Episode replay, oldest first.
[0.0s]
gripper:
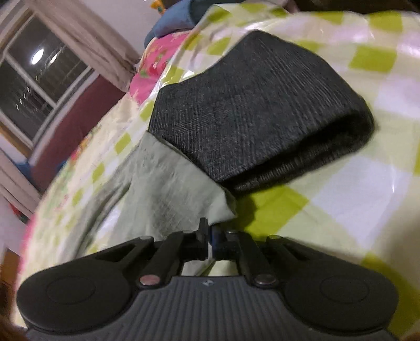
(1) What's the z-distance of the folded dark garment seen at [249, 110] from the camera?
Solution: 0.156 metres.
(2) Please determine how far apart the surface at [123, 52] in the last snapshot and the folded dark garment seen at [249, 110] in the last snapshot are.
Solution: 2.083 metres.
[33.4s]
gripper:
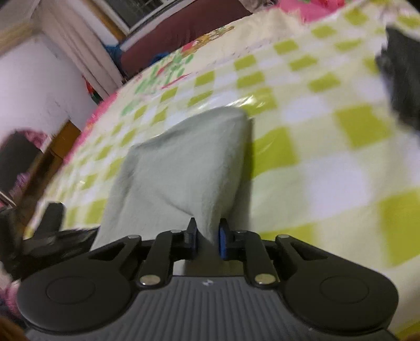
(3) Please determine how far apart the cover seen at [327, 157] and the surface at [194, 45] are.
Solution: 0.936 metres.
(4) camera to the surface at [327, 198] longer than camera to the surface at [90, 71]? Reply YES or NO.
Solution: NO.
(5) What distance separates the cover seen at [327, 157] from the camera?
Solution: 0.154 metres.
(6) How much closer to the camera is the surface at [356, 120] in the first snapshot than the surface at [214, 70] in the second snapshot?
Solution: 0.354 metres.
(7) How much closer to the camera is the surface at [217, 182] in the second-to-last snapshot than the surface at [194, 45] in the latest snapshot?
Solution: 0.677 metres.
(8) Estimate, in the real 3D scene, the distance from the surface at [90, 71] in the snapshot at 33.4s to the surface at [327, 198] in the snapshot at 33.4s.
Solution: 2.678 metres.
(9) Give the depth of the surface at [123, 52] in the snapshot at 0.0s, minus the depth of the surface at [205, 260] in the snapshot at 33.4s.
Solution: 1.457 metres.
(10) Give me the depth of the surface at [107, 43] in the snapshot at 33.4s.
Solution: 1.767 metres.
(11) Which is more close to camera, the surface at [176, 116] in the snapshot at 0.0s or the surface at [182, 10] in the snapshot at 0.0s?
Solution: The surface at [176, 116] in the snapshot at 0.0s.
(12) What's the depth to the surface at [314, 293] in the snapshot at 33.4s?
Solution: 0.045 metres.
